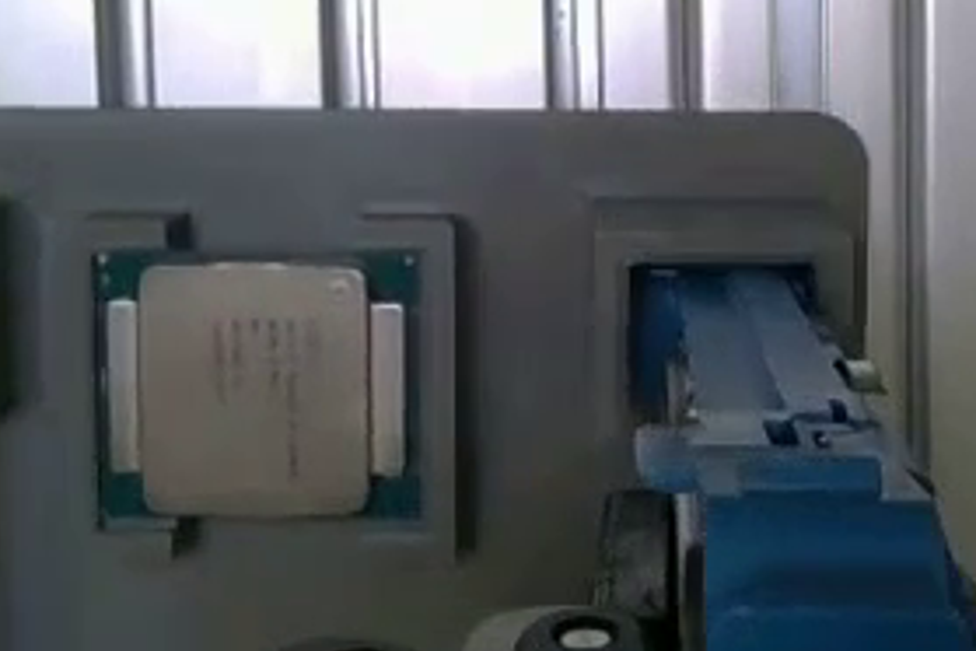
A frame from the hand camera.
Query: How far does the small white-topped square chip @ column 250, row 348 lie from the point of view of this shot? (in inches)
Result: Maybe 9.0 inches.
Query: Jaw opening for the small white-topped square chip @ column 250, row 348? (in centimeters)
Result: roughly 3.7 centimeters
